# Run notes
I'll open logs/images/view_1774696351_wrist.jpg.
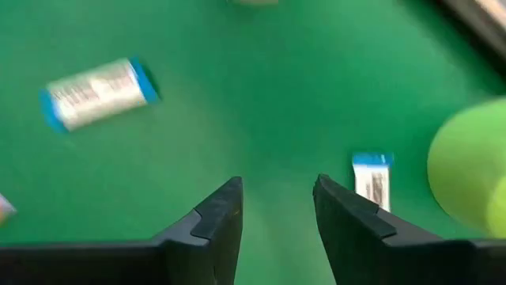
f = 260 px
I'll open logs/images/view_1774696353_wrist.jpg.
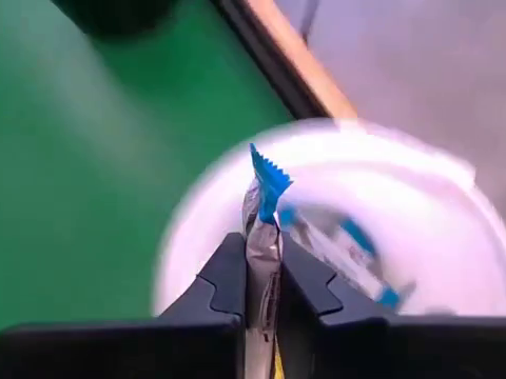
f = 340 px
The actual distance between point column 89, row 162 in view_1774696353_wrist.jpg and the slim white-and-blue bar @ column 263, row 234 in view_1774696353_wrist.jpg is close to 0.239 meters.
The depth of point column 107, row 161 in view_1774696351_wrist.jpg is 0.222 meters.
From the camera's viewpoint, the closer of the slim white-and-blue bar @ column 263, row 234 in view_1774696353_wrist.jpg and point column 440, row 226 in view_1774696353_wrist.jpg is the slim white-and-blue bar @ column 263, row 234 in view_1774696353_wrist.jpg.
